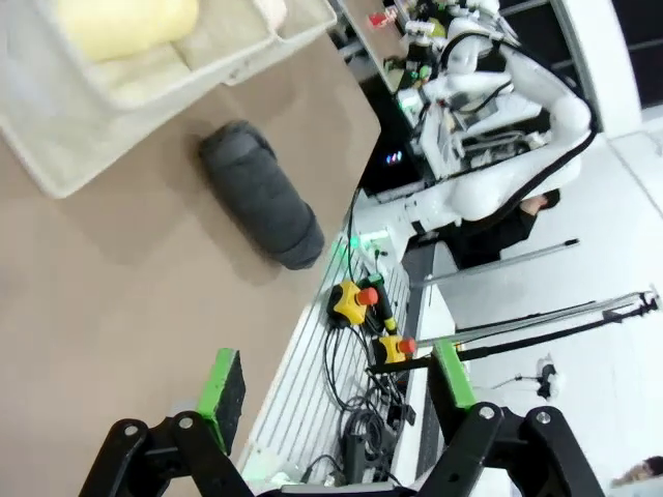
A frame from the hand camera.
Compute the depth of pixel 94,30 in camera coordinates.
In camera coordinates, pixel 94,30 has a depth of 0.268 meters.
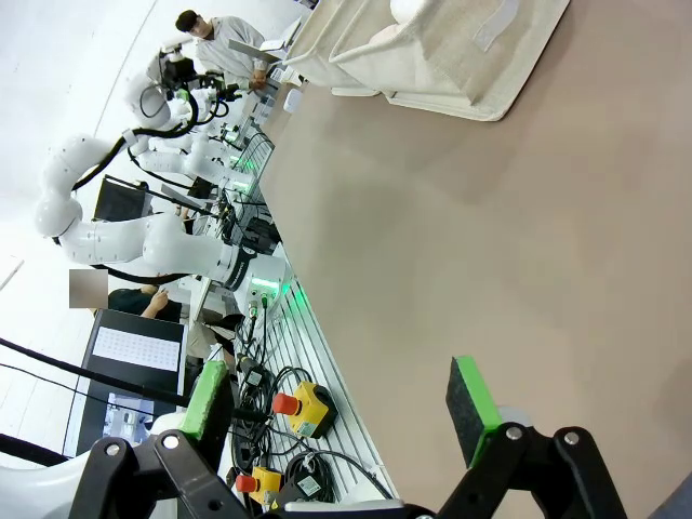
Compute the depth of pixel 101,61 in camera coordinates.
In camera coordinates, pixel 101,61 has a depth of 3.418 meters.
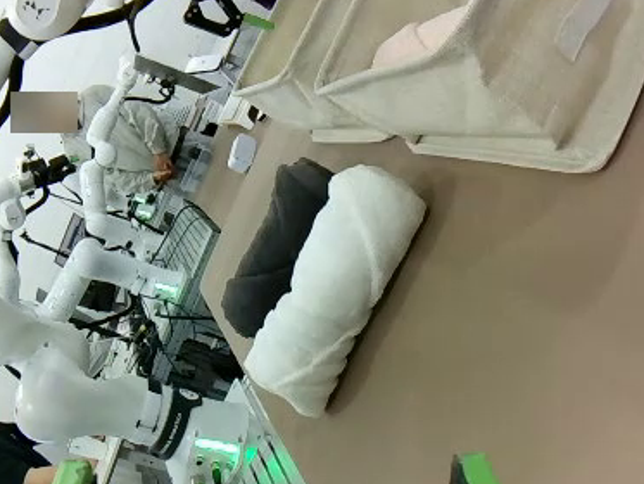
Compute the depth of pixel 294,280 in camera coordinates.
In camera coordinates, pixel 294,280 has a depth of 0.535 meters.
